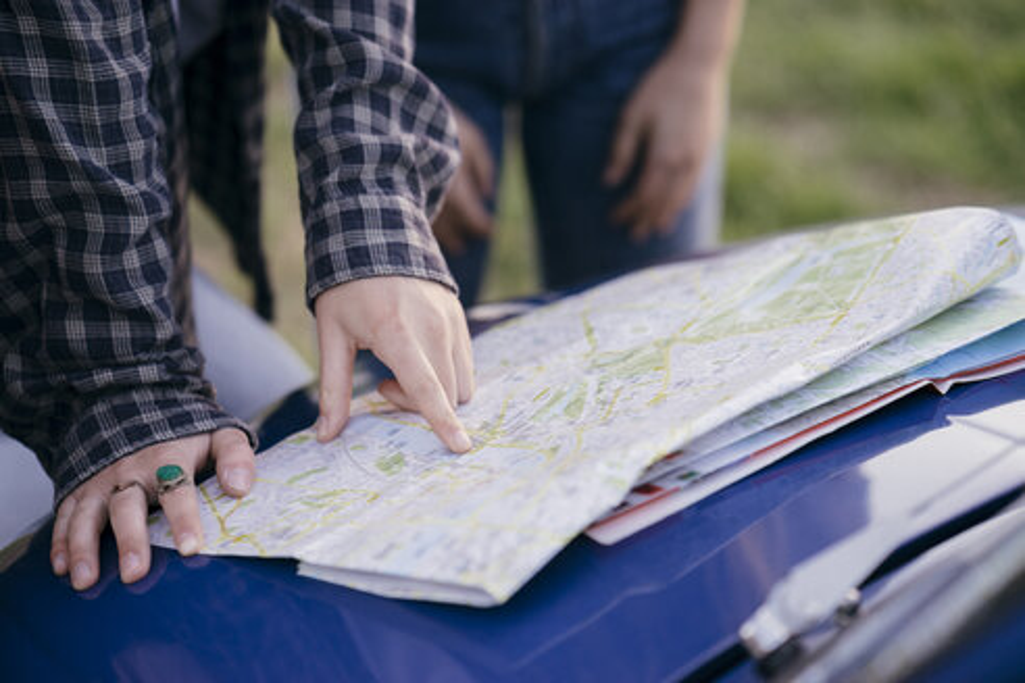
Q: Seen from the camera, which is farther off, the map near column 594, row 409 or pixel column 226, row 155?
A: Pixel column 226, row 155
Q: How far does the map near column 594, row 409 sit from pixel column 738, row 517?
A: 0.115 metres
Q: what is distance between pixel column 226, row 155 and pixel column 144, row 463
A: 0.377 metres
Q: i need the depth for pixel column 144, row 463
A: 0.849 metres
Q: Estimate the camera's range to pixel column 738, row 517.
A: 0.762 metres
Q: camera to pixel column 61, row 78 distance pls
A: 0.832 metres
